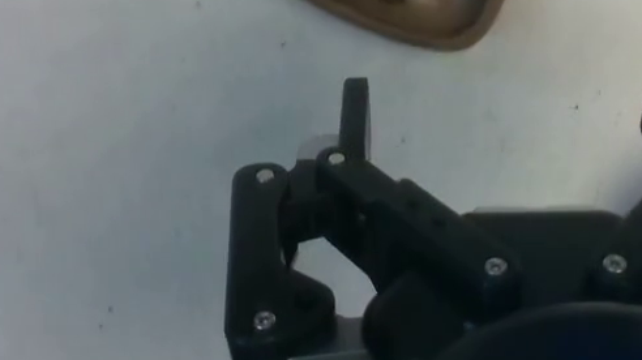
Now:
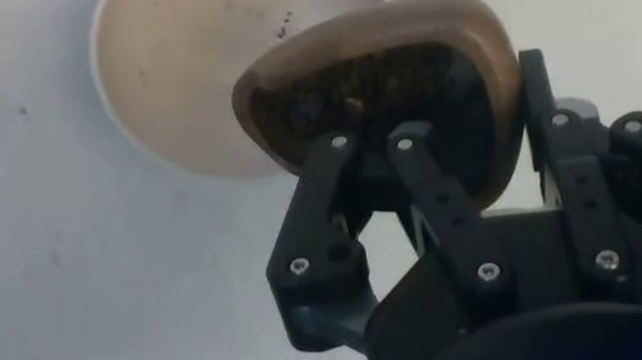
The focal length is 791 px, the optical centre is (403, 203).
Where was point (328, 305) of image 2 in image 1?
moved
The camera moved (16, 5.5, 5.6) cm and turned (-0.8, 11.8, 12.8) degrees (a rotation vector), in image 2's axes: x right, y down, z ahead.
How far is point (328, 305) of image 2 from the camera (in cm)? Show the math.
In image 1: it moved, so can't triangulate
Depth ≈ 15.4 cm
